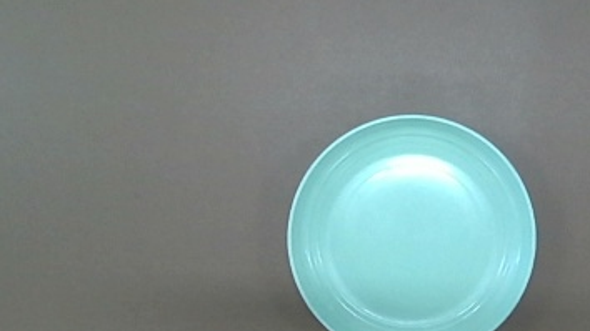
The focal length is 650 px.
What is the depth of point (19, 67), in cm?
54.6
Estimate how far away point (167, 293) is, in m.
0.549
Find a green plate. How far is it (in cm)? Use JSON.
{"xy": [410, 233], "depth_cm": 53.4}
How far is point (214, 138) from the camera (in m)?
0.543
